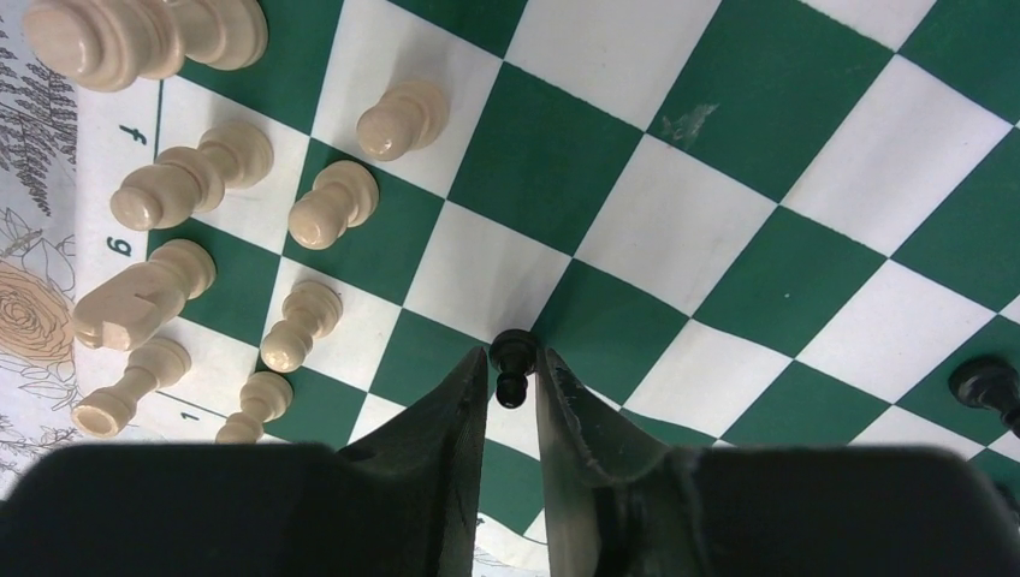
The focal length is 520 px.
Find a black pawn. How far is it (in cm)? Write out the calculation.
Position in the image: (515, 345)
Endpoints: (514, 329), (514, 408)
Size in pixels = 408 - 329 = 79 px
Actual size ≈ 2.3 cm
Depth = focal length * actual size / size in pixels = 520 * 2.3 / 79 = 15.1 cm
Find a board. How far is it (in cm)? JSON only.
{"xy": [706, 195], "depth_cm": 12.9}
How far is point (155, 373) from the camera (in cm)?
16.0
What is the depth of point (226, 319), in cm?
16.1
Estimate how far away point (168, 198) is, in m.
0.100
